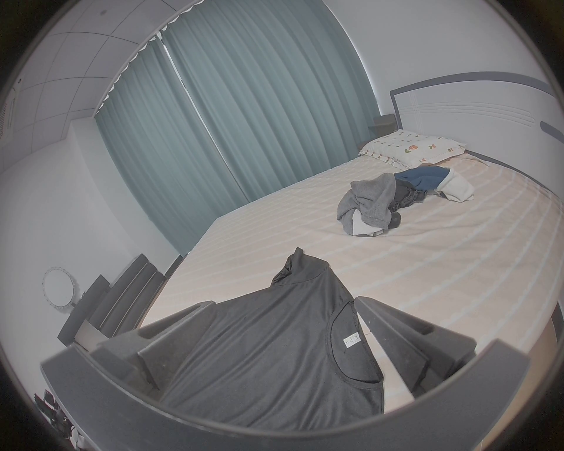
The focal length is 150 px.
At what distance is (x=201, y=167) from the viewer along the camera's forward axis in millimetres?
1555

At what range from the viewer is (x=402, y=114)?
0.86 m

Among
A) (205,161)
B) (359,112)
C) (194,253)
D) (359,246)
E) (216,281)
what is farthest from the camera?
(205,161)

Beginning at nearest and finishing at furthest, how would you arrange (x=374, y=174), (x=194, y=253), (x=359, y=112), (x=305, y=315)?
(x=305, y=315) < (x=374, y=174) < (x=194, y=253) < (x=359, y=112)

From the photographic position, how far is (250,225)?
96.6 centimetres

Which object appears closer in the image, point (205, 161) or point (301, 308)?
point (301, 308)

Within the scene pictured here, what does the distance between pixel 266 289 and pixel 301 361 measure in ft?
0.77

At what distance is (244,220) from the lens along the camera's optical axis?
110.1cm

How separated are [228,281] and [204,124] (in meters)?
1.58

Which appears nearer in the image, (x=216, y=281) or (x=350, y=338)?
(x=350, y=338)

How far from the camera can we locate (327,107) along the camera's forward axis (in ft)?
3.99

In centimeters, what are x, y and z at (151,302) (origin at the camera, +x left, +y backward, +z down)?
(175.7, -153.8, 103.9)

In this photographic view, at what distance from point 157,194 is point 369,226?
7.954ft

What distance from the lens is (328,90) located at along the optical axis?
1.13m

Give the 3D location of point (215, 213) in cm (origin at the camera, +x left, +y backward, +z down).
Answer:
(84.7, -185.5, -16.0)

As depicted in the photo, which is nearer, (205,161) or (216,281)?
(216,281)

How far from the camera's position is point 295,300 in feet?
1.24

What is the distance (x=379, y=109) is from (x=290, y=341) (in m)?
1.95

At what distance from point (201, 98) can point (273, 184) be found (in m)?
1.22

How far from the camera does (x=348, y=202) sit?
539mm

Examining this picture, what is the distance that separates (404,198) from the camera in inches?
17.80

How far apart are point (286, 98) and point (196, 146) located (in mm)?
1068

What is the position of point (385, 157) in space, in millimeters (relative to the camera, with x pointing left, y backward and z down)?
(-676, -818, -439)
